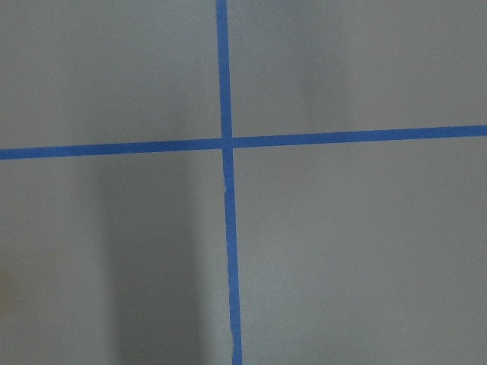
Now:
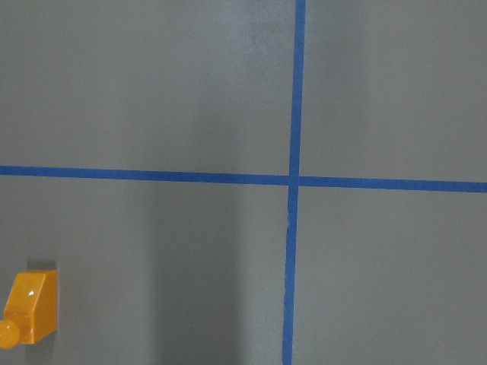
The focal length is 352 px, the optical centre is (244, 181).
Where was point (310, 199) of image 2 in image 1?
[246, 161]
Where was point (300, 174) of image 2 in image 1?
[234, 135]
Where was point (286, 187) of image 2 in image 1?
[220, 150]
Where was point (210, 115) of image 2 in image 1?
[131, 78]
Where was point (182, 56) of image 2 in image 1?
[94, 15]
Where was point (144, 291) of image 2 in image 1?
[80, 273]
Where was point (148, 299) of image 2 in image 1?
[85, 281]
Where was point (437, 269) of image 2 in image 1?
[379, 221]
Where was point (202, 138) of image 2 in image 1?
[126, 105]
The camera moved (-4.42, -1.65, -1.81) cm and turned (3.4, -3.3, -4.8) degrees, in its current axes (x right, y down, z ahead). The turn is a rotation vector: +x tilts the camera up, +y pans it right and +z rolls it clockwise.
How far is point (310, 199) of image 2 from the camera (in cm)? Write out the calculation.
Match in image 1: (246, 161)
Lens distortion: small
Corrected for the turn = (246, 161) rotated by (-3.4, 3.3, 4.8) degrees = (267, 183)
Disparity in x = 267 − 310 = -43 px
Pixels from centre = 267 − 244 = 23 px
Depth = (focal length × move right − pixels from centre × move ahead) / disparity = (352 × (-4.42) − 23 × (-1.81)) / (-43) = (-1555.84 − (-41.63)) / (-43) = -1514.21 / (-43) = 35.2 cm
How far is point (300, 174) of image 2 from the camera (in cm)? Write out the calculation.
Match in image 1: (234, 135)
Lens distortion: small
Corrected for the turn = (234, 135) rotated by (-3.4, 3.3, 4.8) degrees = (257, 156)
Disparity in x = 257 − 300 = -43 px
Pixels from centre = 257 − 244 = 13 px
Depth = (focal length × move right − pixels from centre × move ahead) / disparity = (352 × (-4.42) − 13 × (-1.81)) / (-43) = (-1555.84 − (-23.53)) / (-43) = -1532.31 / (-43) = 35.6 cm
